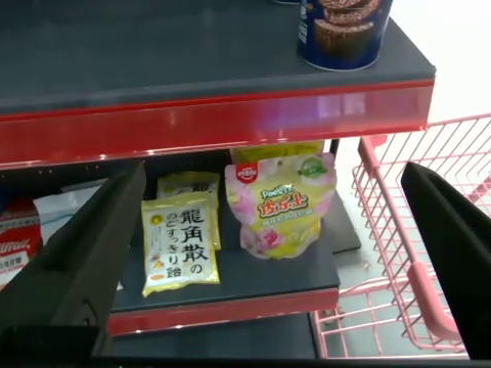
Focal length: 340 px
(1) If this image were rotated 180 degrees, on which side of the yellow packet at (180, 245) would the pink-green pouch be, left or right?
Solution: Left
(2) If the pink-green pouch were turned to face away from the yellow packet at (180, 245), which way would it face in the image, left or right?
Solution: Right
